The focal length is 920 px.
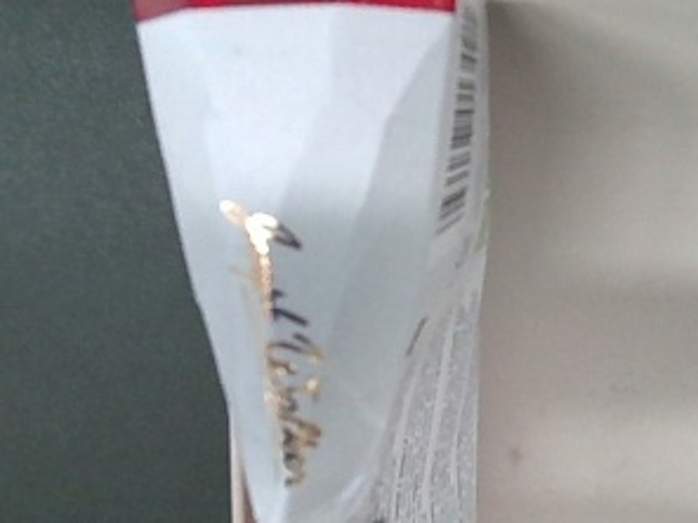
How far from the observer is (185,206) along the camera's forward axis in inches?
4.07

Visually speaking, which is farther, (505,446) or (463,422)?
(505,446)

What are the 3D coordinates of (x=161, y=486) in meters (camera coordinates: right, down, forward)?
(-0.047, 0.057, 0.235)

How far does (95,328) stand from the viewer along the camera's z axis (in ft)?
0.766

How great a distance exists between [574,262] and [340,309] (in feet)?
0.416

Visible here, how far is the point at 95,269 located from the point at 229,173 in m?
0.142

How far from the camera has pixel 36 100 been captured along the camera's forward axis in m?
0.229

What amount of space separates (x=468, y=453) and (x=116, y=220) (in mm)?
102

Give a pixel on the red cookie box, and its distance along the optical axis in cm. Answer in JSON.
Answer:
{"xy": [312, 286], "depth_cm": 10.0}

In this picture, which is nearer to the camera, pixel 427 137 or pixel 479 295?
pixel 427 137

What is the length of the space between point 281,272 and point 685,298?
0.470 ft

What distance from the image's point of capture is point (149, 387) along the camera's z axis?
233mm

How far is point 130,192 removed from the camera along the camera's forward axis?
0.229 meters

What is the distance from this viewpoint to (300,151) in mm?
99

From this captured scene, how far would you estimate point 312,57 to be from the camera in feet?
0.320

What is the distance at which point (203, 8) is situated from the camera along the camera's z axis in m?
0.099

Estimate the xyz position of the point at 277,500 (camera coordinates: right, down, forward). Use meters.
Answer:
(-0.008, 0.027, 0.104)

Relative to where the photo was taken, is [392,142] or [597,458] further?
[597,458]
